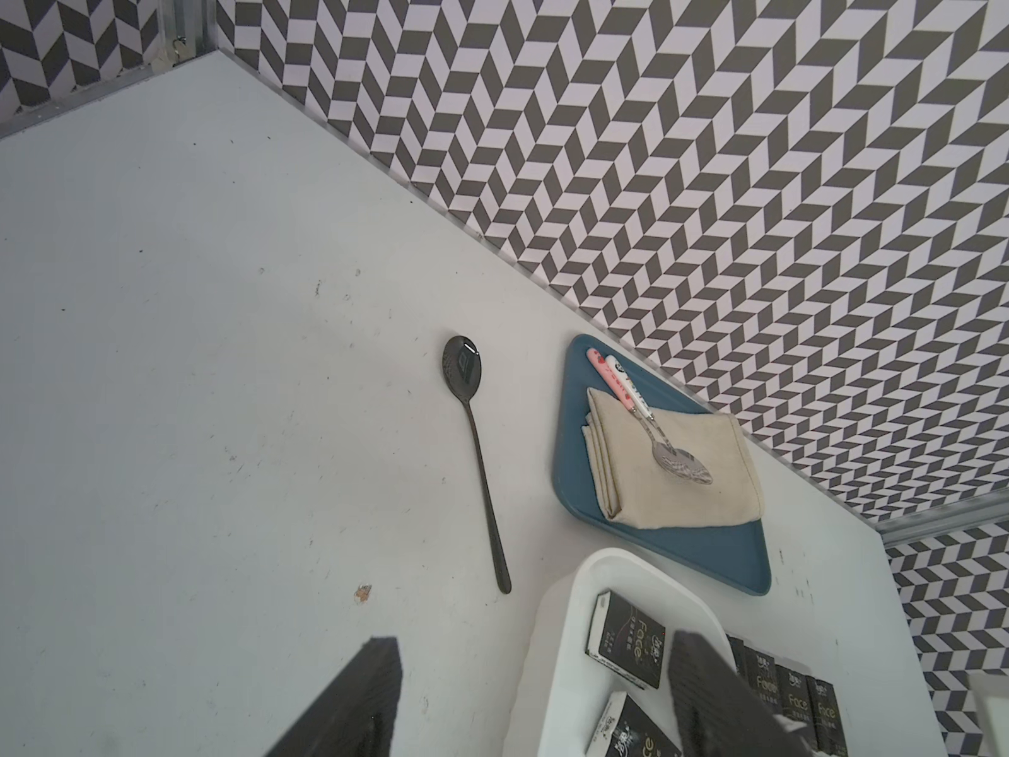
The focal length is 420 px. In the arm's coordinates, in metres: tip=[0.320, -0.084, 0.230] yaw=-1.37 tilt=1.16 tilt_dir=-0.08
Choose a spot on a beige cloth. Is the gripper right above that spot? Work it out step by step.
Beige cloth: pixel (645, 498)
Going straight down, the gripper lands at: (307, 683)
Offset right in the image ≈ 0.279 m
Offset up in the image ≈ 0.156 m
Image right, in the arm's axes = (cos(yaw), sin(yaw)) = (cos(-1.37), sin(-1.37)) = (0.199, -0.980)
Image up, in the arm's axes = (-sin(yaw), cos(yaw)) = (0.980, 0.199)
Move = offset right · image right + offset up · image up = 0.279 · (0.199, -0.980) + 0.156 · (0.980, 0.199) = (0.208, -0.242) m
Target = tip + move = (0.320, -0.084) + (0.208, -0.242) = (0.528, -0.326) m
Distance to move = √(0.208² + (-0.242)²) = 0.319 m
Lined up (within 0.02 m)? 0.319 ≥ 0.02, so no
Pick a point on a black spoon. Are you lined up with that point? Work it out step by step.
Black spoon: pixel (460, 358)
Going straight down, the gripper lands at: (307, 683)
Offset right in the image ≈ 0.070 m
Offset up in the image ≈ 0.242 m
Image right, in the arm's axes = (cos(yaw), sin(yaw)) = (cos(-1.37), sin(-1.37)) = (0.199, -0.980)
Image up, in the arm's axes = (-sin(yaw), cos(yaw)) = (0.980, 0.199)
Move = offset right · image right + offset up · image up = 0.070 · (0.199, -0.980) + 0.242 · (0.980, 0.199) = (0.251, -0.020) m
Target = tip + move = (0.320, -0.084) + (0.251, -0.020) = (0.571, -0.104) m
Distance to move = √(0.251² + (-0.020)²) = 0.252 m
Lined up (within 0.02 m)? 0.252 ≥ 0.02, so no
